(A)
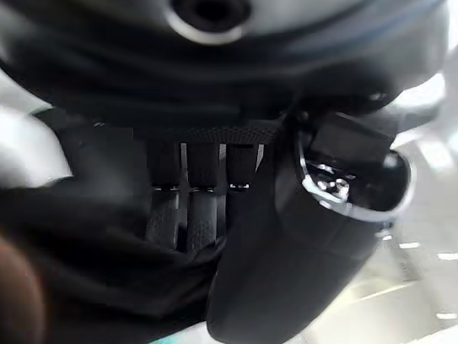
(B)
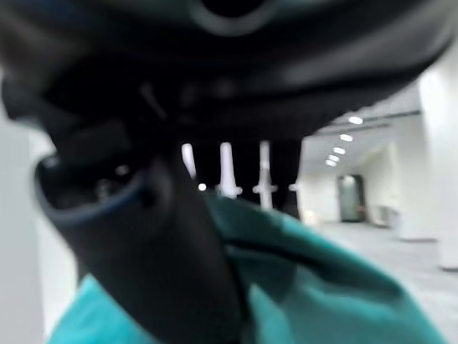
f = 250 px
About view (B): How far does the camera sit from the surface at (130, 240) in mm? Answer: 70
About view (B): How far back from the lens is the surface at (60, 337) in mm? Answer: 89
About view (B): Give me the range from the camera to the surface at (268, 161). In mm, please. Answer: 131
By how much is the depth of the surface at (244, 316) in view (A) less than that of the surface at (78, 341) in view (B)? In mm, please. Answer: 22
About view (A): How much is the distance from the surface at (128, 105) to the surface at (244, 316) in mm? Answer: 61
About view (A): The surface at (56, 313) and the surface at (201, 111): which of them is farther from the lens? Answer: surface at (56, 313)
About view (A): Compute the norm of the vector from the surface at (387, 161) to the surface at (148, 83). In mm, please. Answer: 58
